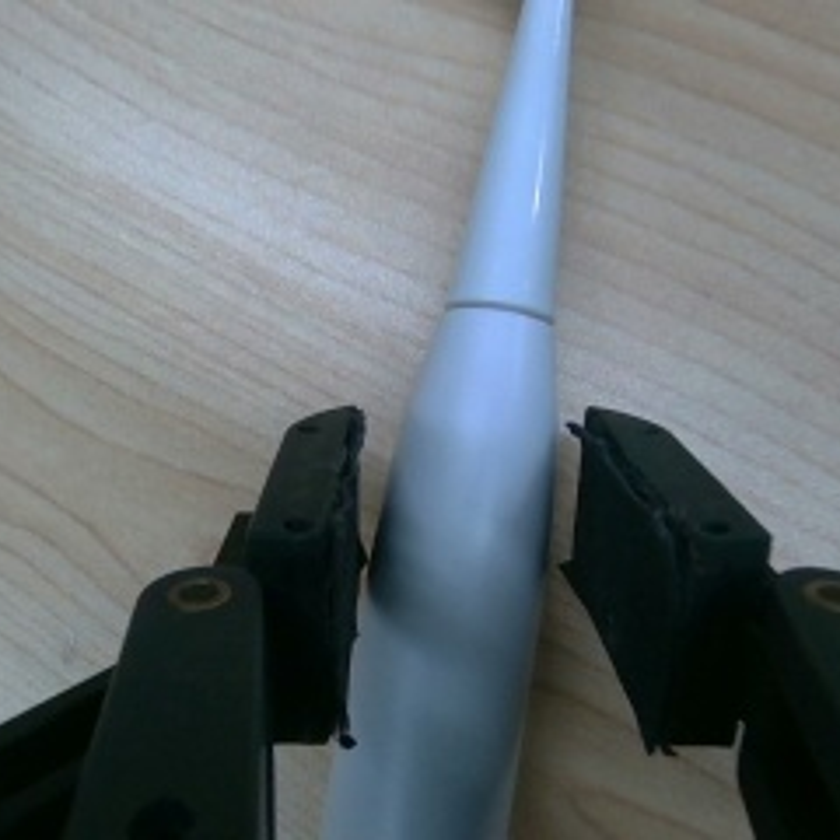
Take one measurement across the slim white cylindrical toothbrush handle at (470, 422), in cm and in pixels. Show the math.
Physical size: about 1.8 cm
Edge pixels: (410, 413), (555, 437)
Size in pixels = sqrt((555 - 410)^2 + (437 - 413)^2) = 147 px
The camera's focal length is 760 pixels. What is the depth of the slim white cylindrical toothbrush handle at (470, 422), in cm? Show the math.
Depth = focal length * physical size / size in pixels = 760 * 1.8 / 147 = 9.3 cm
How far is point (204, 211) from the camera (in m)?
0.125
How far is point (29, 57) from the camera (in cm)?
13.0
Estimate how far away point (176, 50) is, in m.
0.128
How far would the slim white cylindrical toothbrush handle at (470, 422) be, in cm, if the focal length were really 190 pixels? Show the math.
Depth = focal length * physical size / size in pixels = 190 * 1.8 / 147 = 2.3 cm
